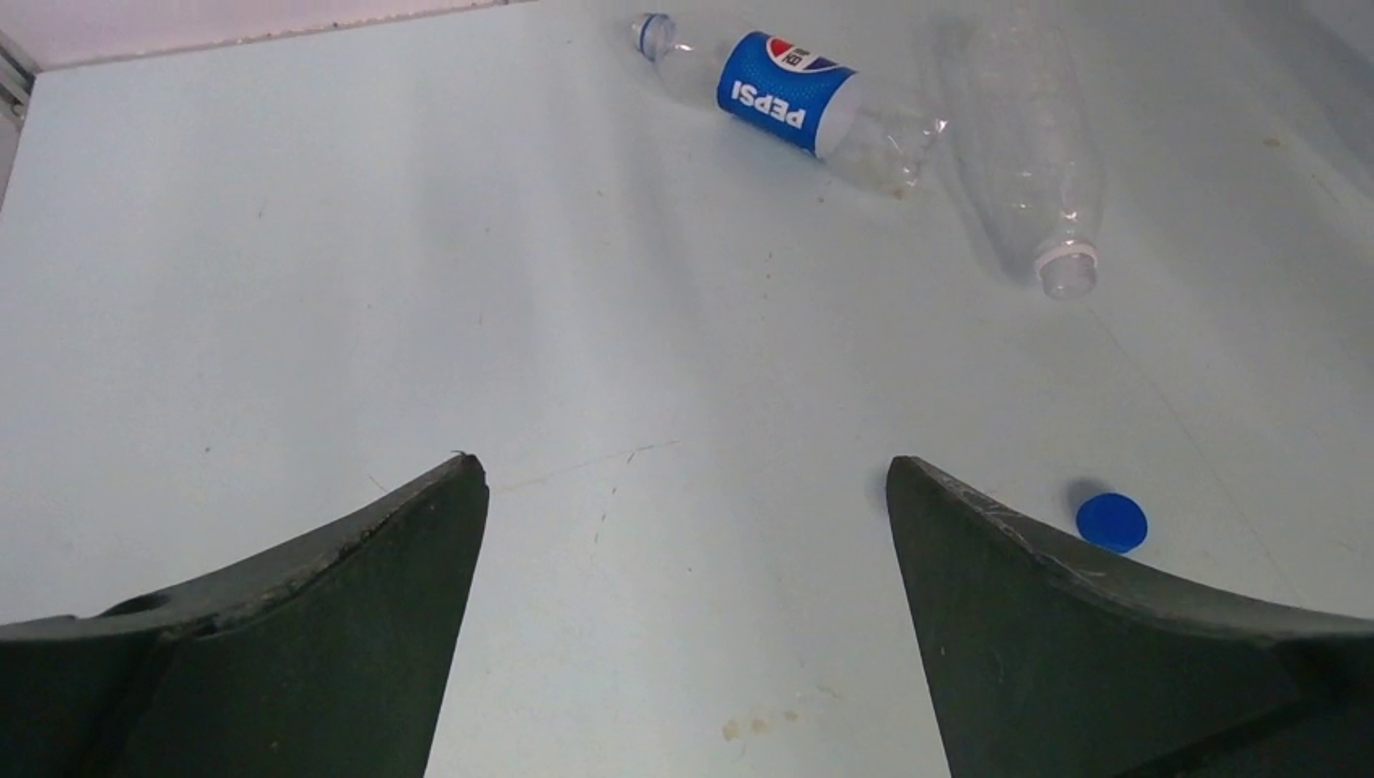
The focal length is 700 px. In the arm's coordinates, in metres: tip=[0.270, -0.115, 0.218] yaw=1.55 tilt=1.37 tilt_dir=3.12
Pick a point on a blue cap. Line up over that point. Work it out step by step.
Blue cap: pixel (1113, 527)
Going straight down, the gripper lands at: (686, 633)
Error right in the image ≈ 0.217 m
Error up in the image ≈ 0.048 m
Image right, in the arm's axes = (cos(yaw), sin(yaw)) = (cos(1.55), sin(1.55)) = (0.021, 1.000)
Image up, in the arm's axes = (-sin(yaw), cos(yaw)) = (-1.000, 0.021)
Move = error right × image right + error up × image up = 0.217 × (0.021, 1.000) + 0.048 × (-1.000, 0.021) = (-0.043, 0.218) m
New position = tip + move = (0.270, -0.115) + (-0.043, 0.218) = (0.227, 0.103) m
Length of the move = √((-0.043)² + 0.218²) = 0.222 m
Lined up to begin with (within 0.02 m)? 0.222 ≥ 0.02, so no
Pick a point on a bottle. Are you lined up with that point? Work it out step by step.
Bottle: pixel (861, 122)
Going straight down, the gripper lands at: (686, 633)
Error right in the image ≈ 0.109 m
Error up in the image ≈ 0.288 m
Image right, in the arm's axes = (cos(yaw), sin(yaw)) = (cos(1.55), sin(1.55)) = (0.021, 1.000)
Image up, in the arm's axes = (-sin(yaw), cos(yaw)) = (-1.000, 0.021)
Move = error right × image right + error up × image up = 0.109 × (0.021, 1.000) + 0.288 × (-1.000, 0.021) = (-0.286, 0.115) m
New position = tip + move = (0.270, -0.115) + (-0.286, 0.115) = (-0.016, 0.000) m
Length of the move = √((-0.286)² + 0.115²) = 0.308 m
Lined up (within 0.02 m)? 0.308 ≥ 0.02, so no
